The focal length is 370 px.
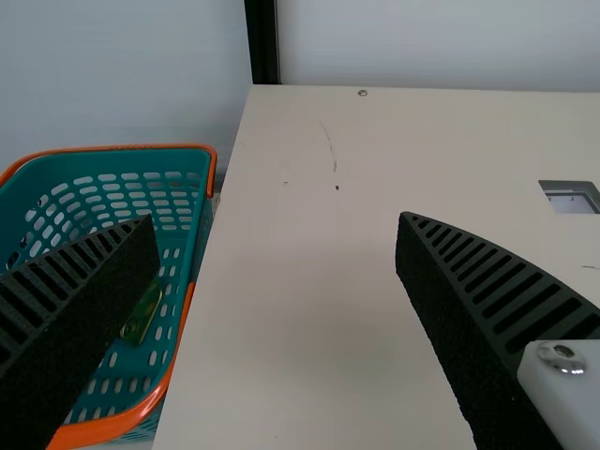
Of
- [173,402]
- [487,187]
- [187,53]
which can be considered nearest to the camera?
[173,402]

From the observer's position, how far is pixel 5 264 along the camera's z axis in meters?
0.420

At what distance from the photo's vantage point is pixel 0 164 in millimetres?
715

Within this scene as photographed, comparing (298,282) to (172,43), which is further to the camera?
(172,43)

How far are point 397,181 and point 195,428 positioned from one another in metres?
0.319

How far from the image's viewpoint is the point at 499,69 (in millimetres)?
585

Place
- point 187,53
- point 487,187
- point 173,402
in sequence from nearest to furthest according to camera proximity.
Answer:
1. point 173,402
2. point 487,187
3. point 187,53

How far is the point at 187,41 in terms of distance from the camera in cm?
54.8

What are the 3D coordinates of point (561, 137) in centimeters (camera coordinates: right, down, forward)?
(34.8, -10.9, 48.2)

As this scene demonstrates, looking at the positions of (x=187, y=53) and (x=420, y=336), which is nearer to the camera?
(x=420, y=336)

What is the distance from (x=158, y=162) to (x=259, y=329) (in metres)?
0.308

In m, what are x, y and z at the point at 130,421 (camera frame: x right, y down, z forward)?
(-0.122, 0.146, 0.261)

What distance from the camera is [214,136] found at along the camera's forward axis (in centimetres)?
67.4

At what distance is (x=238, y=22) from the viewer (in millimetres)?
522

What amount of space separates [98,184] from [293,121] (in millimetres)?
290

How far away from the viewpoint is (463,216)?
0.392 metres

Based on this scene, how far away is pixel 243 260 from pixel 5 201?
31.0 centimetres

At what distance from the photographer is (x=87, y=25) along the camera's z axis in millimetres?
530

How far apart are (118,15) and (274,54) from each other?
0.747 feet

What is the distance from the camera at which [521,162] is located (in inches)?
17.77

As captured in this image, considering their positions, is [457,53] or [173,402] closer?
[173,402]

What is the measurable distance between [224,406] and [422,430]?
0.468ft

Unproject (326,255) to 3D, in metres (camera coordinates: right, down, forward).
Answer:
(0.026, 0.036, 0.361)
